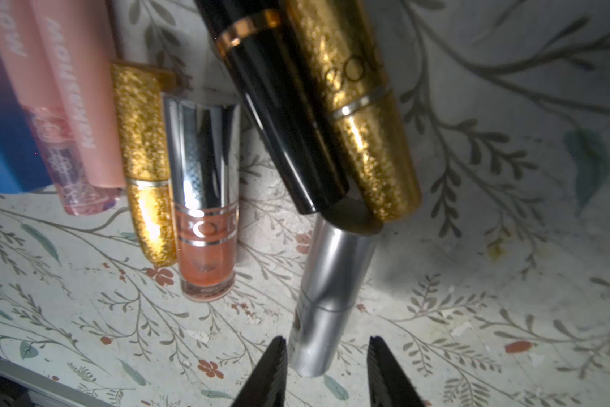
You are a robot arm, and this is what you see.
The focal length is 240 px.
**During a left-to-right gripper sweep in the camera's view, is the pink gloss tube at [74, 29] reached after or before the gripper's present spot? Answer in JSON.**
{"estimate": "before"}

**Which way does the pink gloss tube at [74, 29] travel if it's shoved outward, away from the photo's middle, right or left? Answer in JSON.**
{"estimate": "left"}

